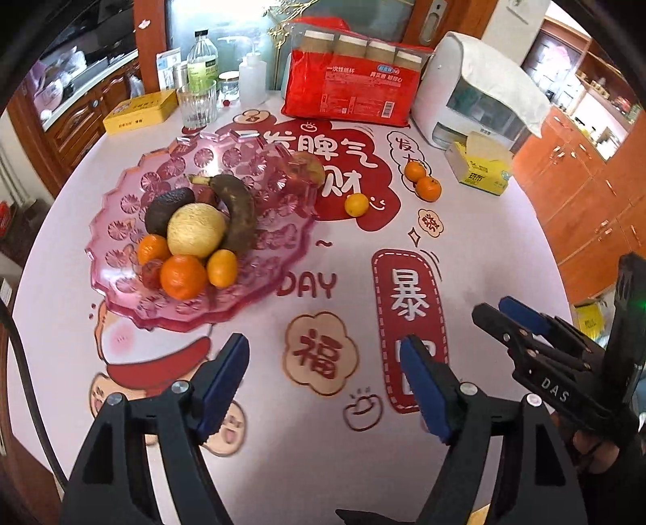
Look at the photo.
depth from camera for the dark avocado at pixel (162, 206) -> That's 0.238 metres.
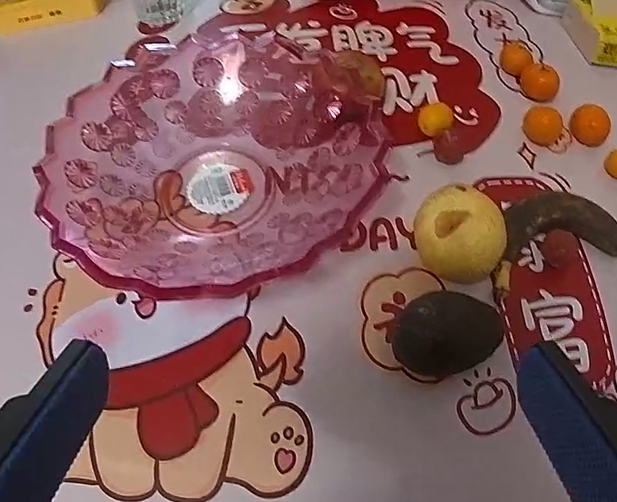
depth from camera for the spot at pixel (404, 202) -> That's 0.405 metres.
